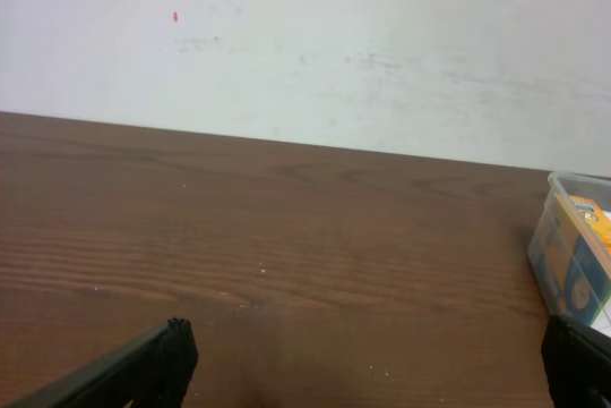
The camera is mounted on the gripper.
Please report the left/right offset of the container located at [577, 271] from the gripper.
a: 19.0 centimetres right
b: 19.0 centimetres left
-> a: 19.0 centimetres right
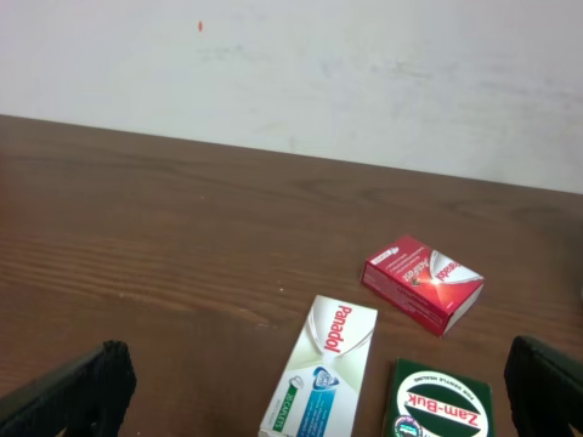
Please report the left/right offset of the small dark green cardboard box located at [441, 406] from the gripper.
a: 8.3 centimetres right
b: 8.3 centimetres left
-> a: 8.3 centimetres right
